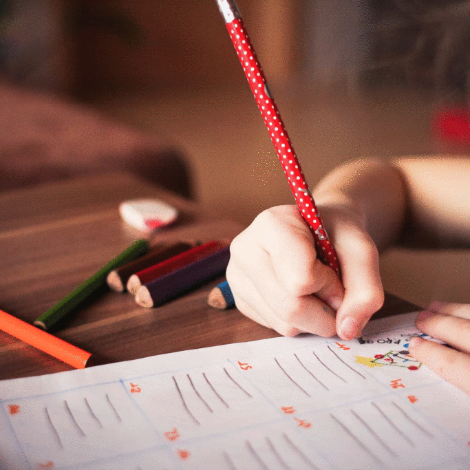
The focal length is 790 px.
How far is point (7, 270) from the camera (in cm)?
50.6
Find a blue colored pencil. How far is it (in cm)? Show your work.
Location: (221, 296)
Endpoints: (218, 307), (226, 281)
Size in the image = √((226 - 218)² + (307 - 281)²) = 27 px
True size ≈ 1.6 cm
Distance from the camera = focal length · true size / size in the image = 790 · 1.6 / 27 = 46.8 cm
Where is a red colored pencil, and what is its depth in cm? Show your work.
Location: (172, 264)
Endpoints: (127, 285), (226, 243)
Size in the image = √((226 - 127)² + (285 - 243)²) = 108 px
True size ≈ 6.4 cm
Distance from the camera = focal length · true size / size in the image = 790 · 6.4 / 108 = 46.8 cm
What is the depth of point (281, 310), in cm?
41.2
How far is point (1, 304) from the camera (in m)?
0.46
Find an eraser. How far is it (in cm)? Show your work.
Location: (147, 213)
Endpoints: (119, 211), (177, 215)
Size in the image = √((177 - 119)² + (215 - 211)²) = 58 px
True size ≈ 4.4 cm
Distance from the camera = focal length · true size / size in the image = 790 · 4.4 / 58 = 59.9 cm
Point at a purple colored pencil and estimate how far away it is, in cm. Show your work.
Location: (183, 279)
Endpoints: (137, 302), (229, 256)
Size in the image = √((229 - 137)² + (302 - 256)²) = 103 px
True size ≈ 6.1 cm
Distance from the camera = focal length · true size / size in the image = 790 · 6.1 / 103 = 46.8 cm
